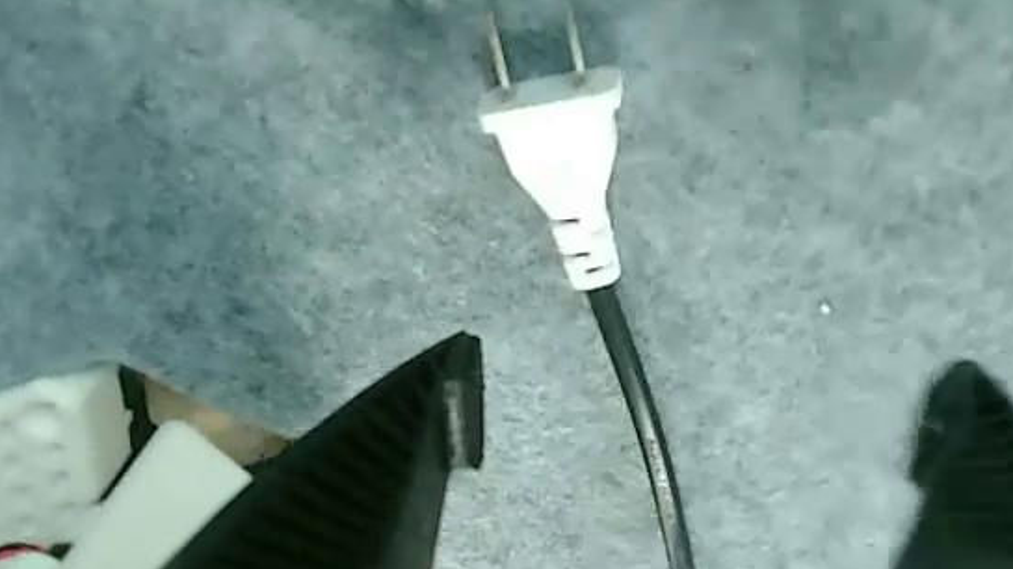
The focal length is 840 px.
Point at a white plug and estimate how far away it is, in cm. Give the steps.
Location: (554, 125)
Edge pixels: (502, 150), (615, 151)
Size in pixels = √((615 − 502)² + (151 − 150)²) = 113 px
True size ≈ 1.9 cm
Depth = focal length × true size ÷ size in pixels = 840 × 1.9 ÷ 113 = 14.1 cm
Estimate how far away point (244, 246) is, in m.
0.160
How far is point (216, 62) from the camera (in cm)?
14.5
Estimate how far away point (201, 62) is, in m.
0.145
